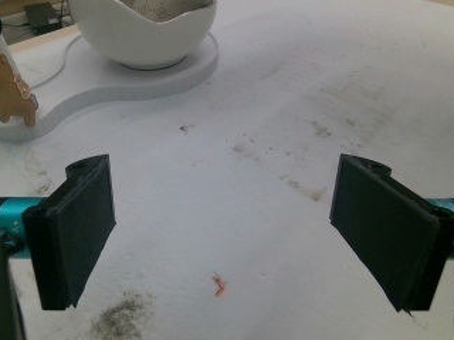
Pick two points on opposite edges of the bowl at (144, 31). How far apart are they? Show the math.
Real size ~ 11.2 cm
Edge pixels: (82, 34), (206, 34)
Size in the image = 206 - 82 = 124 px
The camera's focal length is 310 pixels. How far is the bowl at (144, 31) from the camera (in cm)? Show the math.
Depth = focal length * real size / size in the image = 310 * 11.2 / 124 = 28.0 cm
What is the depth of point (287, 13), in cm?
48.8
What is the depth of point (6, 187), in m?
0.216
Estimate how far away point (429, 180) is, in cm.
22.4
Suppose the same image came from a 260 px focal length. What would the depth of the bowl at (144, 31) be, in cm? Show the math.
Depth = focal length * real size / size in the image = 260 * 11.2 / 124 = 23.5 cm
